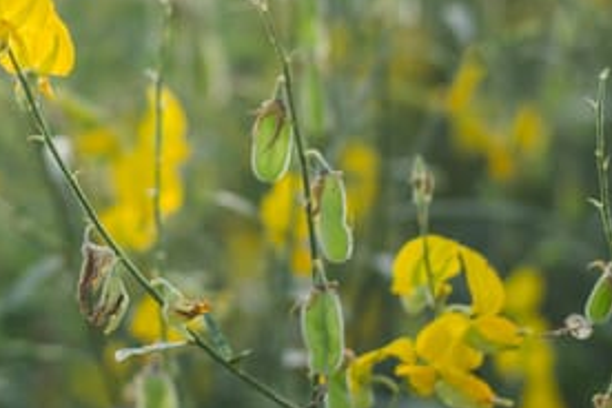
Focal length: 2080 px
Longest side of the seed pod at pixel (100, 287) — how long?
2.8 cm.
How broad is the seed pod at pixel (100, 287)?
1.3 cm.
